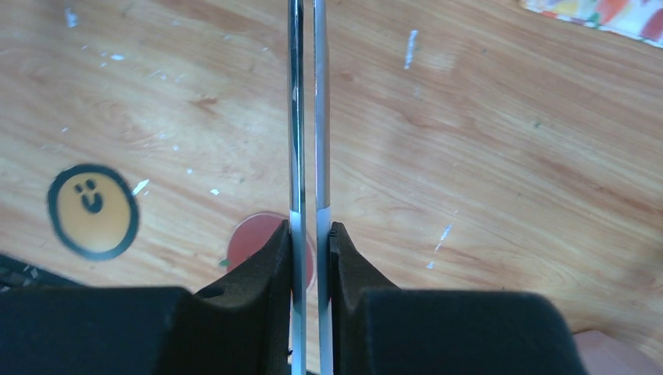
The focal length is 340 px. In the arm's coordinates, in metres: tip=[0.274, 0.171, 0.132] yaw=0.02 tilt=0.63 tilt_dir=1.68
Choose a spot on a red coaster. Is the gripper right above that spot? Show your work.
Red coaster: at (254, 230)
Spot straight below the gripper: (332, 174)
Gap right in the image ≈ -0.066 m
Gap up in the image ≈ -0.050 m
Image right, in the arm's axes = (cos(yaw), sin(yaw)) = (cos(0.02), sin(0.02)) = (1.000, 0.020)
Image up, in the arm's axes = (-sin(yaw), cos(yaw)) = (-0.020, 1.000)
Move = gap right × image right + gap up × image up = -0.066 × (1.000, 0.020) + (-0.050) × (-0.020, 1.000) = (-0.065, -0.051) m
Target = tip + move = (0.274, 0.171) + (-0.065, -0.051) = (0.209, 0.120) m
Distance to move = √((-0.065)² + (-0.051)²) = 0.083 m
Lined up (within 0.02 m)? 0.083 ≥ 0.02, so no
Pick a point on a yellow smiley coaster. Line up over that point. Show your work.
Yellow smiley coaster: at (93, 207)
Spot straight below the gripper: (332, 174)
Gap right in the image ≈ -0.209 m
Gap up in the image ≈ -0.032 m
Image right, in the arm's axes = (cos(yaw), sin(yaw)) = (cos(0.02), sin(0.02)) = (1.000, 0.020)
Image up, in the arm's axes = (-sin(yaw), cos(yaw)) = (-0.020, 1.000)
Move = gap right × image right + gap up × image up = -0.209 × (1.000, 0.020) + (-0.032) × (-0.020, 1.000) = (-0.208, -0.036) m
Target = tip + move = (0.274, 0.171) + (-0.208, -0.036) = (0.066, 0.135) m
Distance to move = √((-0.208)² + (-0.036)²) = 0.211 m
Lined up to begin with (within 0.02 m)? 0.211 ≥ 0.02, so no
